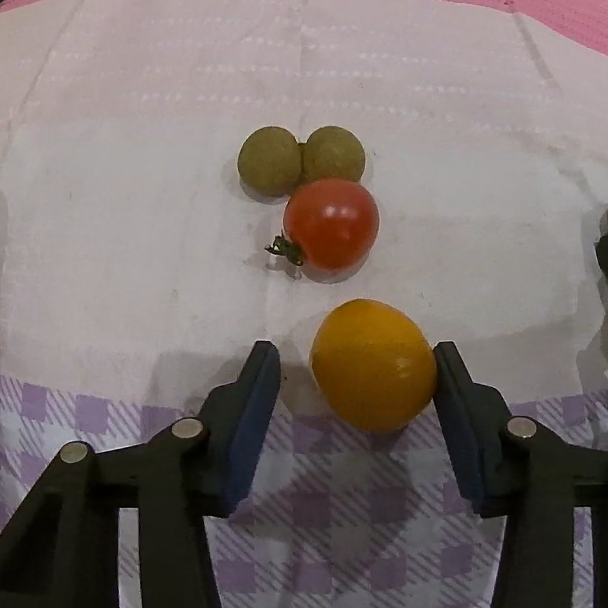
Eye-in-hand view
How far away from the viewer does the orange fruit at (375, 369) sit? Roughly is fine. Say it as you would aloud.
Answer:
One hundred two millimetres
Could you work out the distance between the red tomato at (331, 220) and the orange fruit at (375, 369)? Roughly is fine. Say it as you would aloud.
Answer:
Forty-six millimetres
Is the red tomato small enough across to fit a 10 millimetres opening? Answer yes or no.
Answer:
No
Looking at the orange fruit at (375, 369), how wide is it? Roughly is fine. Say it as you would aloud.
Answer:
Thirty-three millimetres
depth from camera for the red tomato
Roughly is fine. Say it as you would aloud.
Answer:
One hundred twenty millimetres
